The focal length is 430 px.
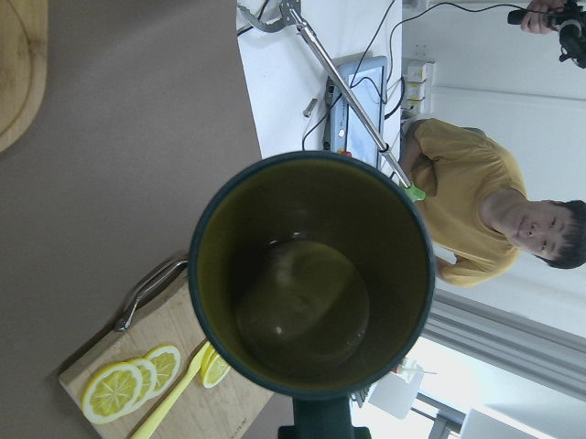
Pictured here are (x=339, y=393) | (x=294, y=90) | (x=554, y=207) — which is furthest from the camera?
(x=554, y=207)

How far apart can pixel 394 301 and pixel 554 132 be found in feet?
7.97

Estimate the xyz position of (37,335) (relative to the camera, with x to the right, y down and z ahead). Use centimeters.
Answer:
(-20.7, 9.1, 34.2)

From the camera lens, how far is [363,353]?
167 millimetres

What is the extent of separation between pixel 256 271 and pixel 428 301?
8.7cm

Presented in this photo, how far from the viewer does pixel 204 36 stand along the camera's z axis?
41.1cm

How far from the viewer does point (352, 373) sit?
149 mm

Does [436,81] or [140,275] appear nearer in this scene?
[140,275]

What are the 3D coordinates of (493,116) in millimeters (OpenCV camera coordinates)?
(1079, -571, 2301)

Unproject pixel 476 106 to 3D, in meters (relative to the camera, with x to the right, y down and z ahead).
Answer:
(0.999, -0.632, 2.324)

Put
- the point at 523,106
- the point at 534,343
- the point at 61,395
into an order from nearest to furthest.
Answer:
1. the point at 61,395
2. the point at 534,343
3. the point at 523,106

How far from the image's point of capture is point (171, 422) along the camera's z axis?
0.49 metres

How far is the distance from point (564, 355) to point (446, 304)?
0.388ft

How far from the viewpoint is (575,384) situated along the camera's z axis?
42.1cm

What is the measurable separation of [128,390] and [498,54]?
2.31 meters

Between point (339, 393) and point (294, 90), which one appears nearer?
point (339, 393)

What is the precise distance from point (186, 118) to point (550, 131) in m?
2.29

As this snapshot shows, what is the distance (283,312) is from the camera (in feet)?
0.63

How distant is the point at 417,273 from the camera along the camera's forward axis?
14.8 centimetres

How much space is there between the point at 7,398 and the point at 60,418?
0.201 ft

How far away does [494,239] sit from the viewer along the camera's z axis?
147.9cm

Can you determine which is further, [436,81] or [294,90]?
[436,81]

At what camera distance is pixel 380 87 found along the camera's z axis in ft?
3.12
